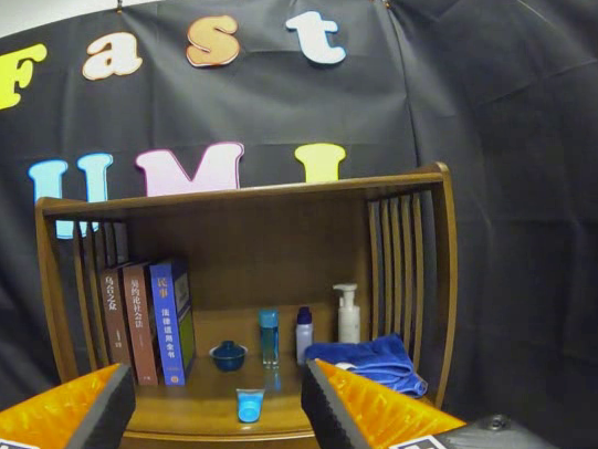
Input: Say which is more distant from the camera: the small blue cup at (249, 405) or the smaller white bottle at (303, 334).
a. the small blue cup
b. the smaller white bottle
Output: b
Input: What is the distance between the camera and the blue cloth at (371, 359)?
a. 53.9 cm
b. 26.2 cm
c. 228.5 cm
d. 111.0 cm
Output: a
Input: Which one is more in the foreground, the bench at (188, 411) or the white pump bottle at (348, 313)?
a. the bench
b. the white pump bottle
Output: a
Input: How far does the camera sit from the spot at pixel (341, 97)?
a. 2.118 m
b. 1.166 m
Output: b
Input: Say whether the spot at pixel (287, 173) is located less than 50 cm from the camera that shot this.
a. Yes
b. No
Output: b
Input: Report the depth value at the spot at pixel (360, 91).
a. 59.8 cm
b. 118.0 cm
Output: b
